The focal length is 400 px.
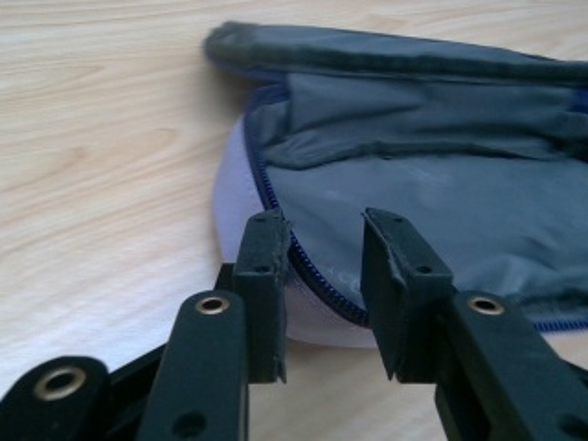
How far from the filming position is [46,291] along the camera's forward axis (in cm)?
13.7

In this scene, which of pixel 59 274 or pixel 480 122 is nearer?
pixel 59 274

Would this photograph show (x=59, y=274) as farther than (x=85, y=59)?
No

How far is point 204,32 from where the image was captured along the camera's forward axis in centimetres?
26.5

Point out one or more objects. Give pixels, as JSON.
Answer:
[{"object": "blue zip", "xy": [313, 267]}, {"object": "pouch", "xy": [486, 210]}]

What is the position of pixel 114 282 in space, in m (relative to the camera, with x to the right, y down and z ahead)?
(-0.066, 0.023, 0.144)

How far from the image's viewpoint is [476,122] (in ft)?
0.732

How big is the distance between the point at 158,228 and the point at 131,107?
0.265 ft

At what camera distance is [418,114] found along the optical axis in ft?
0.693

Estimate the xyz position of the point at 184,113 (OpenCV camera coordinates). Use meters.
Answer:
(-0.058, -0.057, 0.209)

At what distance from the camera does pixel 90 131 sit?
188 mm

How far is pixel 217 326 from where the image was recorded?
0.212 feet

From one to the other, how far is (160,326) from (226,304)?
79 millimetres

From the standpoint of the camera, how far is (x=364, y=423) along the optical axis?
0.131 meters

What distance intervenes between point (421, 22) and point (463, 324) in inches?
13.42

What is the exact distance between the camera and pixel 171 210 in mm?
169

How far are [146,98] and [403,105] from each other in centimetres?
13.6

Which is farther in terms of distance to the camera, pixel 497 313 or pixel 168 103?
pixel 168 103
